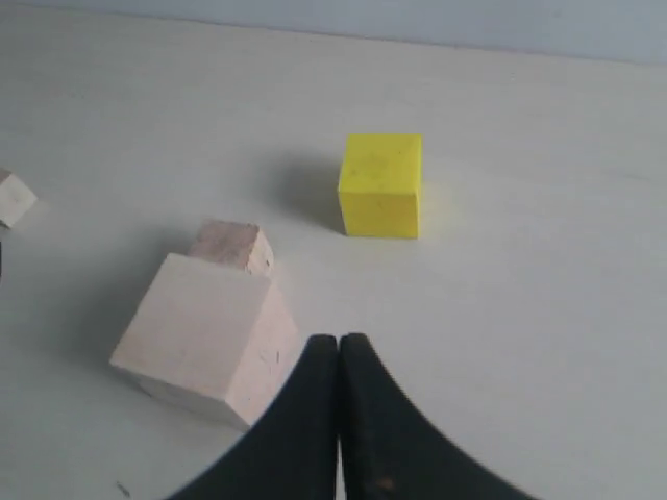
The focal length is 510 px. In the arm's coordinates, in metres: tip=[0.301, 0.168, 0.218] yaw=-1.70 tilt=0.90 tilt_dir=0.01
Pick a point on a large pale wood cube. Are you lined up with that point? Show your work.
Large pale wood cube: pixel (200, 331)
Going straight down, the gripper lands at: (389, 477)
Error right in the picture ≈ -0.109 m
Error up in the picture ≈ 0.075 m
Picture right, in the arm's axes = (cos(yaw), sin(yaw)) = (cos(-1.70), sin(-1.70)) = (-0.129, -0.992)
Picture up, in the arm's axes = (-sin(yaw), cos(yaw)) = (0.992, -0.129)
Move = error right × picture right + error up × picture up = -0.109 × (-0.129, -0.992) + 0.075 × (0.992, -0.129) = (0.088, 0.098) m
New position = tip + move = (0.301, 0.168) + (0.088, 0.098) = (0.389, 0.266) m
Distance to move = √(0.088² + 0.098²) = 0.132 m
Lined up (within 0.02 m)? 0.132 ≥ 0.02, so no
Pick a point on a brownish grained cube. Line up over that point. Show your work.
Brownish grained cube: pixel (231, 247)
Going straight down, the gripper lands at: (389, 477)
Error right in the picture ≈ -0.110 m
Error up in the picture ≈ 0.153 m
Picture right, in the arm's axes = (cos(yaw), sin(yaw)) = (cos(-1.70), sin(-1.70)) = (-0.129, -0.992)
Picture up, in the arm's axes = (-sin(yaw), cos(yaw)) = (0.992, -0.129)
Move = error right × picture right + error up × picture up = -0.110 × (-0.129, -0.992) + 0.153 × (0.992, -0.129) = (0.166, 0.089) m
New position = tip + move = (0.301, 0.168) + (0.166, 0.089) = (0.467, 0.257) m
Distance to move = √(0.166² + 0.089²) = 0.188 m
Lined up already (within 0.02 m)? 0.188 ≥ 0.02, so no
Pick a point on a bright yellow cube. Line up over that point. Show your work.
Bright yellow cube: pixel (383, 184)
Going straight down, the gripper lands at: (389, 477)
Error right in the picture ≈ 0.007 m
Error up in the picture ≈ 0.195 m
Picture right, in the arm's axes = (cos(yaw), sin(yaw)) = (cos(-1.70), sin(-1.70)) = (-0.129, -0.992)
Picture up, in the arm's axes = (-sin(yaw), cos(yaw)) = (0.992, -0.129)
Move = error right × picture right + error up × picture up = 0.007 × (-0.129, -0.992) + 0.195 × (0.992, -0.129) = (0.193, -0.032) m
New position = tip + move = (0.301, 0.168) + (0.193, -0.032) = (0.494, 0.136) m
Distance to move = √(0.193² + (-0.032)²) = 0.196 m
Lined up already (within 0.02 m)? 0.196 ≥ 0.02, so no
